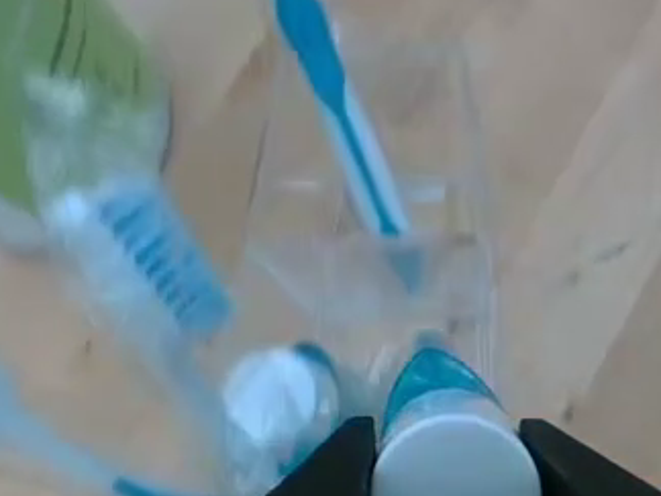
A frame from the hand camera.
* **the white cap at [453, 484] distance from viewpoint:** 9cm
